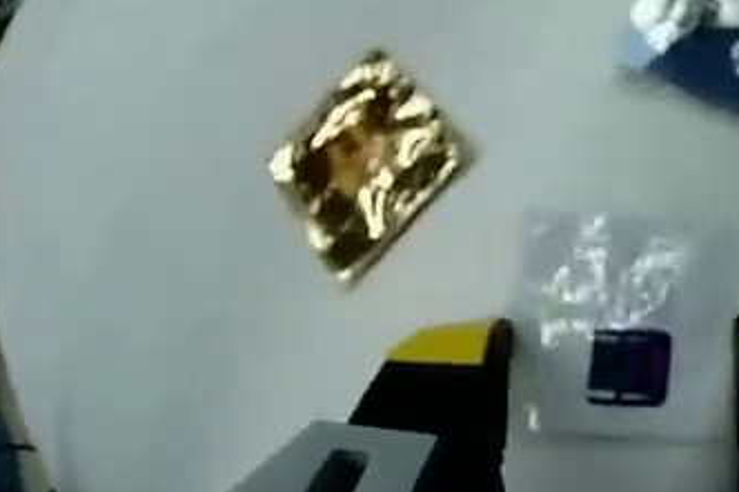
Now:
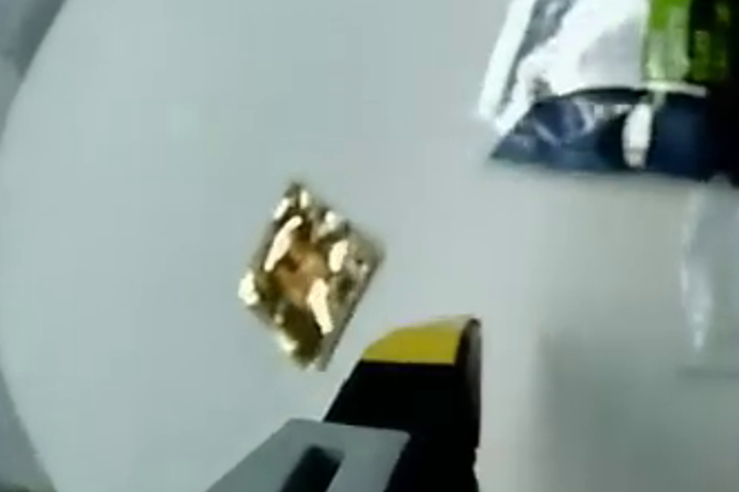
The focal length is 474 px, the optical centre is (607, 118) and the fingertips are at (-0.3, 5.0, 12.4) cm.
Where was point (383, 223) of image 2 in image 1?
[481, 122]
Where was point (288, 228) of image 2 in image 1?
[356, 101]
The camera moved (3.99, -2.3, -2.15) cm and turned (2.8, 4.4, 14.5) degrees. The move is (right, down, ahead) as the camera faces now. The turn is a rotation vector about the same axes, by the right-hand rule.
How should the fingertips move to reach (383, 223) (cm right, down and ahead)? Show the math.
Same point in image 1: (481, 122)
Lens distortion: too large to triangulate
Depth ≈ 17.0 cm
Right of the camera ≈ -8.9 cm
Down from the camera ≈ 4.2 cm
Offset = (right, down, depth) − fingertips = (-8.9, 4.2, 17.0) − (-0.3, 5.0, 12.4) = (-8.6, -0.8, 4.6) cm
If I closed now, would that point be between the fingertips? no
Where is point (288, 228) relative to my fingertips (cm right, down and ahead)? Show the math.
Same point in image 1: (356, 101)
Lens distortion: too large to triangulate
Depth ≈ 17.0 cm
Right of the camera ≈ -14.1 cm
Down from the camera ≈ 4.8 cm
Offset = (right, down, depth) − fingertips = (-14.1, 4.8, 17.0) − (-0.3, 5.0, 12.4) = (-13.8, -0.2, 4.6) cm
If I closed now, would that point be between the fingertips? no
